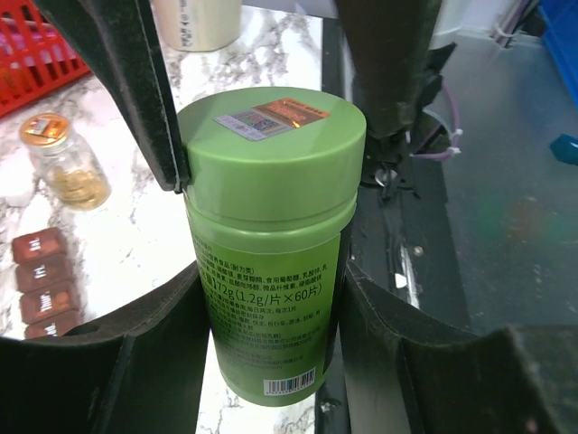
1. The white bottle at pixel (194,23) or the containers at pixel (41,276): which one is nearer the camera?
Pretty sure it's the containers.
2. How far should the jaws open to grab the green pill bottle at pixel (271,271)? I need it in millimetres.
43 millimetres, roughly.
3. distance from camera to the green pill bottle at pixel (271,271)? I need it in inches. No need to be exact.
Close to 4 inches.
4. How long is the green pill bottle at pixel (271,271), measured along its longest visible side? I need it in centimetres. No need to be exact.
Best guess, 11 centimetres.
